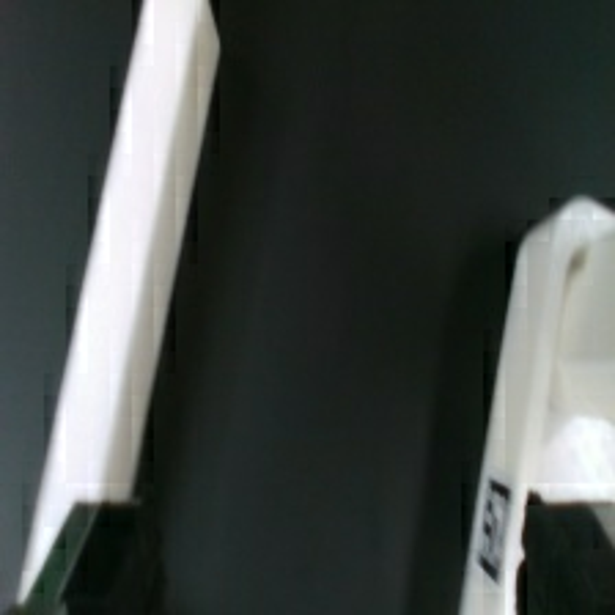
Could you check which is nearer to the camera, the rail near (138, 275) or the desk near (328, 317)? rail
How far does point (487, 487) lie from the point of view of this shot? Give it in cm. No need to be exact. 18
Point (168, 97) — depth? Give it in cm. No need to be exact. 16
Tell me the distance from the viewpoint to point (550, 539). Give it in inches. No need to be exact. 3
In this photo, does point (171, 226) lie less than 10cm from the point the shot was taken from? no
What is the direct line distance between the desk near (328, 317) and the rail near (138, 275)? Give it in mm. 77
